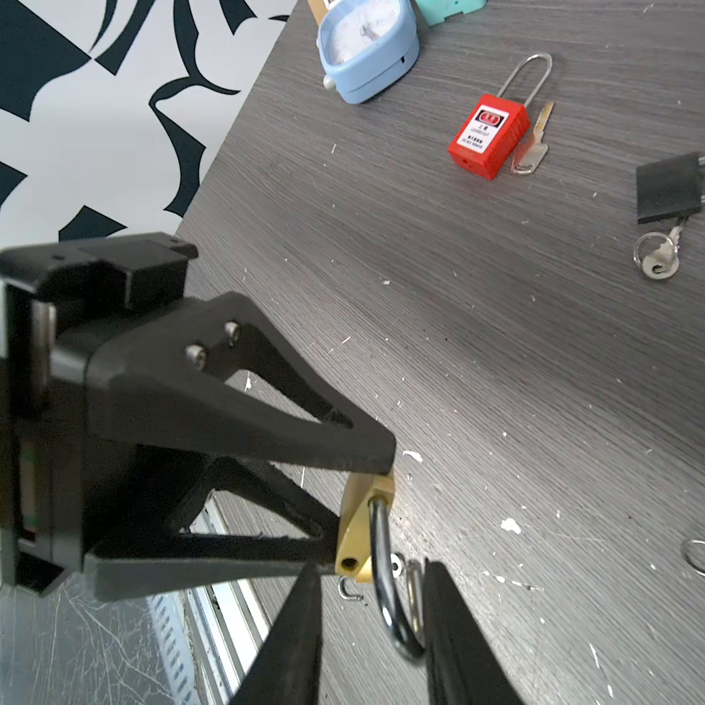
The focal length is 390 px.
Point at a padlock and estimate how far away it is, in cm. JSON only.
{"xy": [495, 128], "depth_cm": 28.1}
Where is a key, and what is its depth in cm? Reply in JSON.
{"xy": [530, 150], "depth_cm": 28.1}
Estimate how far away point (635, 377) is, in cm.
21.3
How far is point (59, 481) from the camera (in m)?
0.103
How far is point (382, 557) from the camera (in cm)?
10.6
